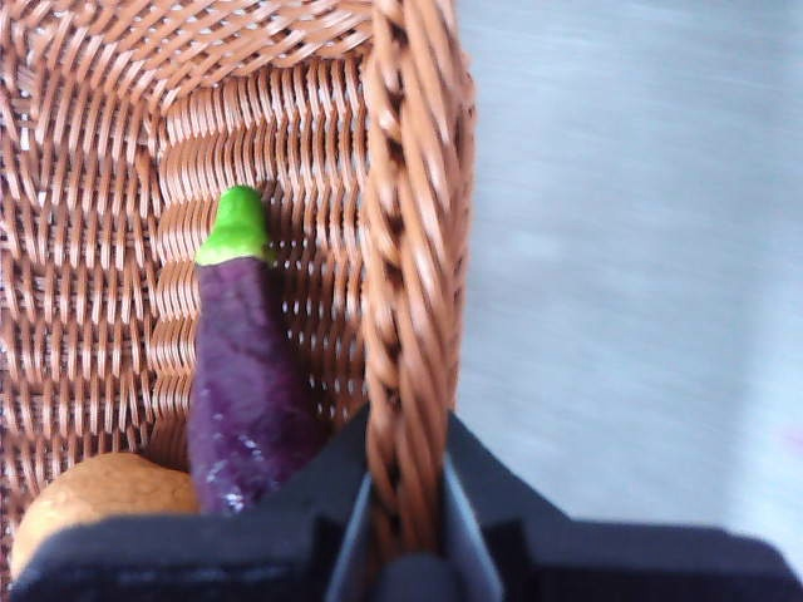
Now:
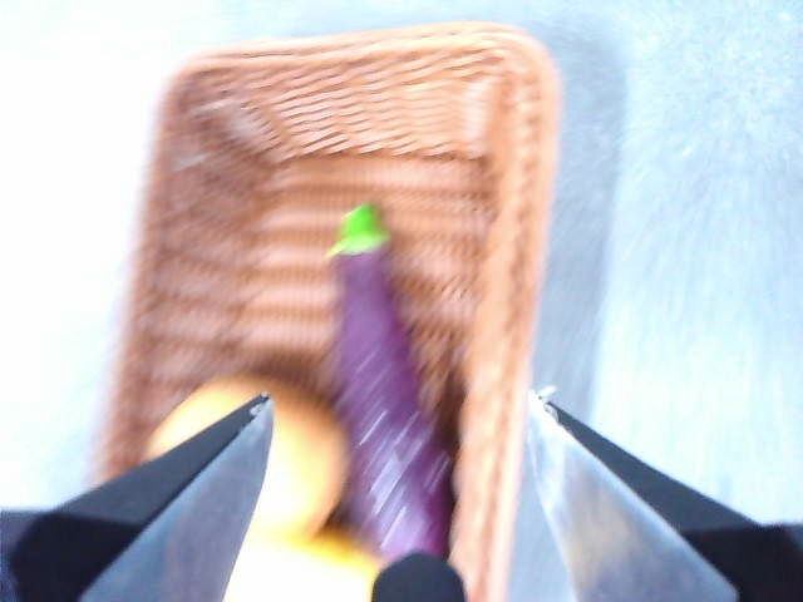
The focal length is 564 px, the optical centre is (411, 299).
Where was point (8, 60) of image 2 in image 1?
hidden
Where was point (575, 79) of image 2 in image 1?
out of view
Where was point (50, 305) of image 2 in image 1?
hidden
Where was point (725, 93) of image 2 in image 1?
out of view
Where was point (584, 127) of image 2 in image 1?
out of view
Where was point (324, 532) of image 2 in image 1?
on the gripper
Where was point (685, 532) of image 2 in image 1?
on the gripper
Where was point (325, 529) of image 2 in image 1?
on the gripper
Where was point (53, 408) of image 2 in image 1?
hidden
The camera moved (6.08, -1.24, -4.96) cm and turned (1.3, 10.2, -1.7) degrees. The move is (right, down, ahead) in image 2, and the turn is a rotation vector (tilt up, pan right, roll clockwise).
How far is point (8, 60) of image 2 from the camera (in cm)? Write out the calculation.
Same point in image 1: hidden, so can't triangulate
Depth ≈ 41.6 cm
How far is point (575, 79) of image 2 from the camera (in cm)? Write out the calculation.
Same point in image 1: out of view, so can't triangulate
Depth ≈ 27.1 cm
